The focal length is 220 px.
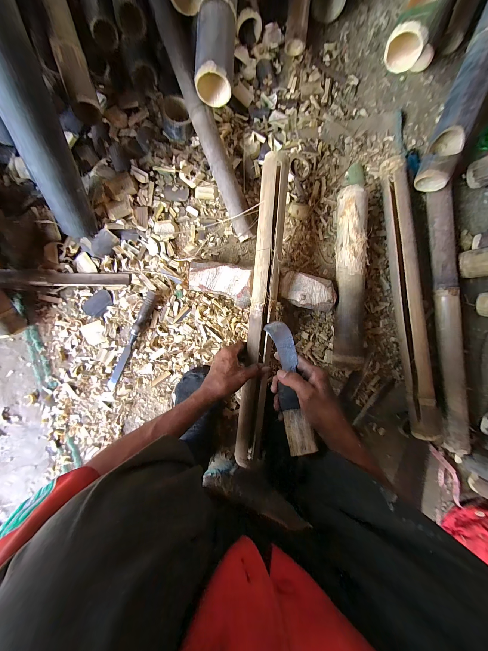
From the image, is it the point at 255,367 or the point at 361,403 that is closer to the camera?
the point at 255,367

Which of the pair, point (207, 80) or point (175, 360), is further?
point (175, 360)

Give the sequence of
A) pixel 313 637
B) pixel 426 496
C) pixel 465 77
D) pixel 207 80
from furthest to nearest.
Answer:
pixel 426 496
pixel 465 77
pixel 207 80
pixel 313 637

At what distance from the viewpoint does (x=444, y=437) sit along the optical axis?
53.3cm

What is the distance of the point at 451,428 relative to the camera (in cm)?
51.5

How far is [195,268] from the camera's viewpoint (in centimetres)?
46.8

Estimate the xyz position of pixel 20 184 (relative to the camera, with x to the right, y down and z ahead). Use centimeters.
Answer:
(-51.2, -32.4, 50.0)

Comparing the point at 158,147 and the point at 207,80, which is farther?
the point at 158,147

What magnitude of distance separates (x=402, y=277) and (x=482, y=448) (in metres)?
0.47

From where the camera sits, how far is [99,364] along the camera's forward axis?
0.51 metres

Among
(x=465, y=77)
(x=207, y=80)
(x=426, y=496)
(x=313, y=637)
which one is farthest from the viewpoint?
(x=426, y=496)

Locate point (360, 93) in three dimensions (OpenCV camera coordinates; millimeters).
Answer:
(287, -570, 538)

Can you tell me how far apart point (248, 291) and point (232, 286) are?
0.04m

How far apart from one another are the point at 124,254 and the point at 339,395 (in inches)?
24.29

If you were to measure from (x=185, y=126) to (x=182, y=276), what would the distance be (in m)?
0.33

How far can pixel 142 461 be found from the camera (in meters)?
0.20

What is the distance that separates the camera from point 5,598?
102mm

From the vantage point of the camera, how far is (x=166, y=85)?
499 mm

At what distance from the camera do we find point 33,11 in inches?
17.13

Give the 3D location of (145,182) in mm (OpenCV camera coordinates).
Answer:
(-225, -327, 500)

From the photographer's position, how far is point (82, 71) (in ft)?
1.42

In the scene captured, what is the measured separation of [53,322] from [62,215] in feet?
0.78

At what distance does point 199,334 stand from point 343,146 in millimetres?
575
